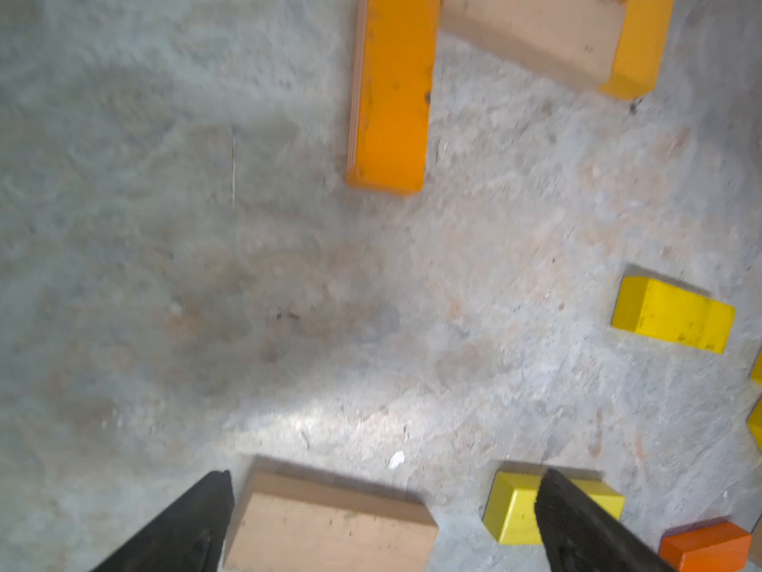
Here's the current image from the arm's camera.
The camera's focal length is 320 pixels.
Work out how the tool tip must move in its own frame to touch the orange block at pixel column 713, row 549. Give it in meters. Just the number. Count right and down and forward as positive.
(0.249, 0.176, 0.072)
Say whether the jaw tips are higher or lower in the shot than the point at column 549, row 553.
higher
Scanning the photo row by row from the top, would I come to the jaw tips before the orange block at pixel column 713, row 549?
yes
